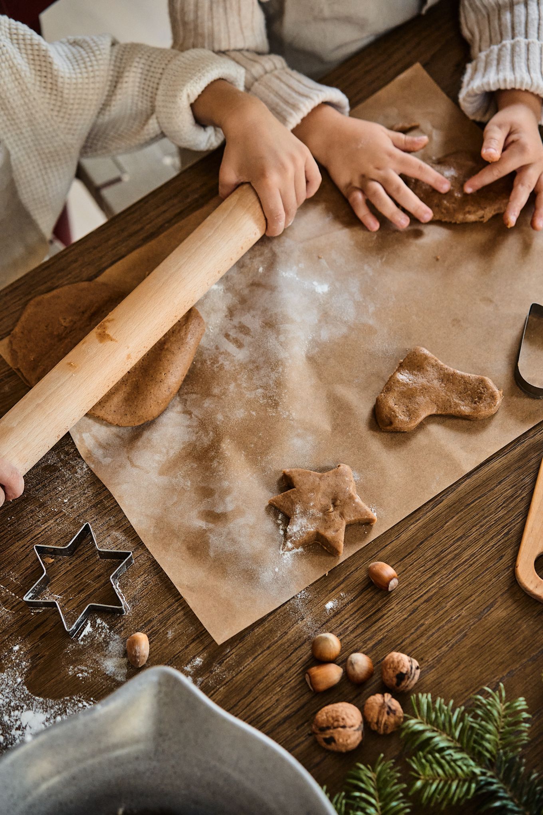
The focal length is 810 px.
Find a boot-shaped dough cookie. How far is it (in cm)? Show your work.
Location: (432, 393)
Opposite edges: (377, 398), (500, 391)
Size in the image = sqrt((500 - 377)^2 + (398 - 391)^2) = 123 px
Physical size: about 9.5 cm
Depth = focal length * physical size / size in the image = 810 * 9.5 / 123 = 62.6 cm
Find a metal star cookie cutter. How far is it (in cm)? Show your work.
Location: (68, 552)
Opposite edges: (28, 604), (130, 552)
Size in the image = sqrt((130 - 28)^2 + (604 - 552)^2) = 114 px
Physical size: about 8.1 cm
Depth = focal length * physical size / size in the image = 810 * 8.1 / 114 = 57.6 cm
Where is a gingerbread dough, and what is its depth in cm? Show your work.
Location: (76, 321)
Opposite edges: (19, 318), (182, 380)
Size in the image = sqrt((182 - 19)^2 + (380 - 318)^2) = 174 px
Physical size: about 13.8 cm
Depth = focal length * physical size / size in the image = 810 * 13.8 / 174 = 64.2 cm
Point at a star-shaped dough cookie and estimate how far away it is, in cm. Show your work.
Location: (321, 507)
Opposite edges: (268, 503), (368, 507)
Size in the image = sqrt((368 - 268)^2 + (507 - 503)^2) = 100 px
Physical size: about 7.1 cm
Depth = focal length * physical size / size in the image = 810 * 7.1 / 100 = 57.5 cm
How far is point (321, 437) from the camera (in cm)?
62.1
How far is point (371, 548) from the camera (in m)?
0.579
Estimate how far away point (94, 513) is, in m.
0.598
